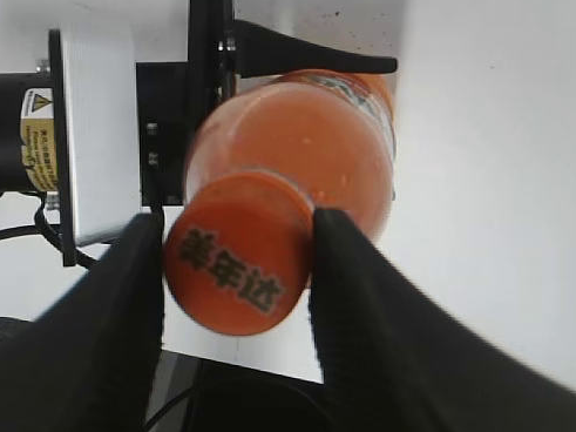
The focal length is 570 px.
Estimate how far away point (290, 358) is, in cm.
38.2
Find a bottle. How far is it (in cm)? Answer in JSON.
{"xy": [303, 142], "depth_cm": 13.5}
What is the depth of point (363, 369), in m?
0.079
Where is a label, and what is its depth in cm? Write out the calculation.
Position in the image: (36, 113)
Edge pixels: (34, 88), (40, 190)
Span in pixels = √((40 − 34)² + (190 − 88)²) = 102 px
Actual span ≈ 4.2 cm
Distance from the camera = focal length × actual span ÷ span in pixels = 570 × 4.2 ÷ 102 = 23.5 cm
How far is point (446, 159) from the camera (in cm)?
33.0
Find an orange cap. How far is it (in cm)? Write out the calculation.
Position in the image: (237, 252)
Edge pixels: (238, 174), (238, 335)
Span in pixels = 335 − 174 = 161 px
Actual span ≈ 3.0 cm
Distance from the camera = focal length × actual span ÷ span in pixels = 570 × 3.0 ÷ 161 = 10.6 cm
